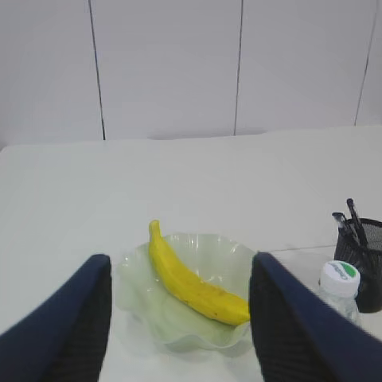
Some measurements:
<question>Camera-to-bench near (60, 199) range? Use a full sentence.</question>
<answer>The bench near (60, 199) is at a depth of 82.3 cm.</answer>
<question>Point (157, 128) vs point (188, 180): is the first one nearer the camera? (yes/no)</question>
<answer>no</answer>
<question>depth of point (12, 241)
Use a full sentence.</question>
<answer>Along the camera's viewing axis, point (12, 241) is 68.3 cm out.</answer>
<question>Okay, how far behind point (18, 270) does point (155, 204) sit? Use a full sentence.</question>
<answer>From the viewpoint, point (155, 204) is farther than point (18, 270) by approximately 20.7 cm.</answer>
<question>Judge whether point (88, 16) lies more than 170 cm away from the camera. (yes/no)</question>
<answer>no</answer>
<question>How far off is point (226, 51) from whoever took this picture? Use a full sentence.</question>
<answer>The z-distance from the camera to point (226, 51) is 108.8 cm.</answer>
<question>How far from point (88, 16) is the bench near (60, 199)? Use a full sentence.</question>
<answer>The 3D distance between the bench near (60, 199) and point (88, 16) comes to 48.9 cm.</answer>
